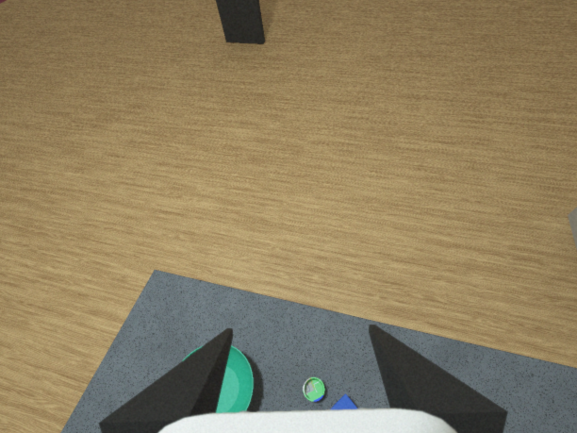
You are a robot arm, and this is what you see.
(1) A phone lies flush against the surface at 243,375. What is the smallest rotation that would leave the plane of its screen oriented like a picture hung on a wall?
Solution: 51 degrees
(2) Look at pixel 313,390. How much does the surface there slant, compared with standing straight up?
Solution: 90 degrees
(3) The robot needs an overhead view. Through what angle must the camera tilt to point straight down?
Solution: 37 degrees
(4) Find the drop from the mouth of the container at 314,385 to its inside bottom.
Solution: 1 centimetre
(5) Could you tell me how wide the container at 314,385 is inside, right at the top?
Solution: 3 centimetres
